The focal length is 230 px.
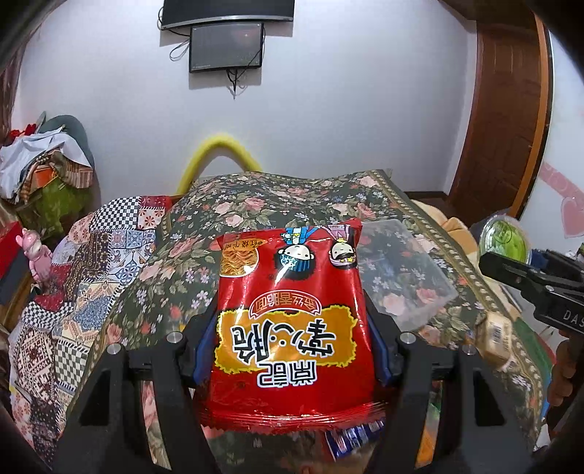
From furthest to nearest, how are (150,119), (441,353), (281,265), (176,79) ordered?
(150,119) > (176,79) > (281,265) > (441,353)

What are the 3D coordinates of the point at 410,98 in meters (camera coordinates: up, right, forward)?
(1.032, 0.888, 1.287)

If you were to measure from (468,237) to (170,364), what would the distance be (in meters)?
0.565

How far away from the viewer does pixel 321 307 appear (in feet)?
0.275

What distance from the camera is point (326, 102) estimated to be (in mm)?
1212

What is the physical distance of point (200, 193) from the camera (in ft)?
1.821

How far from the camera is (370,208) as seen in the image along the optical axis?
20.59 inches

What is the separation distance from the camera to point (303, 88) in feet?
3.691

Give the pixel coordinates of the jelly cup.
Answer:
[506,239]

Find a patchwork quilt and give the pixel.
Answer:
(91,277)

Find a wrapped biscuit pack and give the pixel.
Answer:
(495, 339)

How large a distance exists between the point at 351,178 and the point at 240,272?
612 millimetres

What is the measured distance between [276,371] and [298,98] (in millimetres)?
1393

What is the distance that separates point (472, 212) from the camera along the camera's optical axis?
1.602m

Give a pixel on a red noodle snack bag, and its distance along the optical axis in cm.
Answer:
[292, 292], 8.7 cm

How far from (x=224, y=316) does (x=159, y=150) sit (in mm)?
1388

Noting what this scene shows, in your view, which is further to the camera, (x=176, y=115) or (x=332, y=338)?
(x=176, y=115)

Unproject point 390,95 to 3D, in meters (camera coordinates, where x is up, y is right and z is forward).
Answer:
(0.995, 0.692, 1.251)

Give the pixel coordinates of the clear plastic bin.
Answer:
(409, 277)

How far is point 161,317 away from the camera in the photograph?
24.5 cm

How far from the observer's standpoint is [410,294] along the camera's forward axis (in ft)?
0.998

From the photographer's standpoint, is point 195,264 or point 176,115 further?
point 176,115
